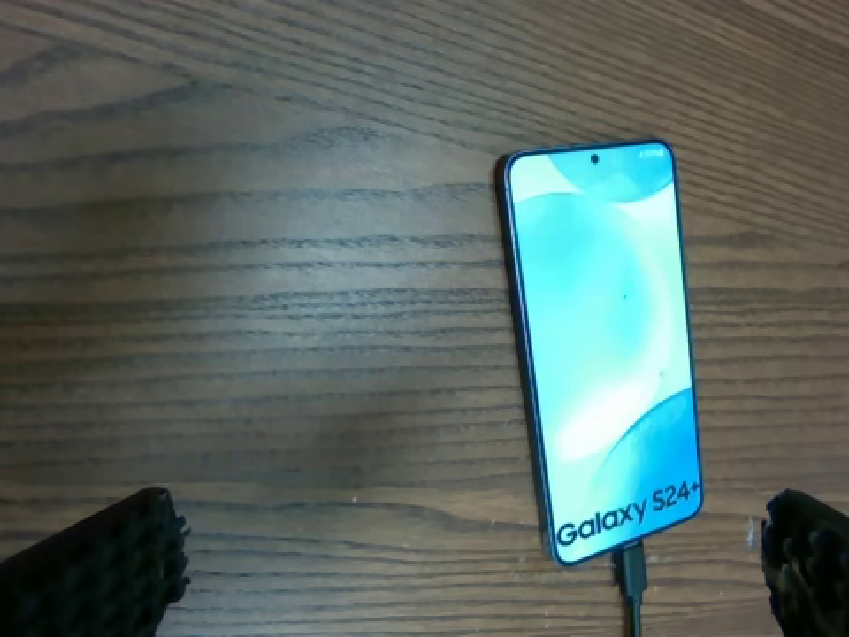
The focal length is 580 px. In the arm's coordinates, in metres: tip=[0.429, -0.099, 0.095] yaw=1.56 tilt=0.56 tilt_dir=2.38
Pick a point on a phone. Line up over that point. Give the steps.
Phone: pixel (588, 195)
Going straight down, the gripper lands at: (330, 402)
Offset right in the image ≈ 0.092 m
Offset up in the image ≈ 0.073 m
Image right, in the arm's axes = (cos(yaw), sin(yaw)) = (cos(1.56), sin(1.56)) = (0.011, 1.000)
Image up, in the arm's axes = (-sin(yaw), cos(yaw)) = (-1.000, 0.011)
Move = offset right × image right + offset up × image up = 0.092 × (0.011, 1.000) + 0.073 × (-1.000, 0.011) = (-0.072, 0.093) m
Target = tip + move = (0.429, -0.099) + (-0.072, 0.093) = (0.357, -0.006) m
Length of the move = √((-0.072)² + 0.093²) = 0.118 m
Already lined up (within 0.02 m)? 0.118 ≥ 0.02, so no
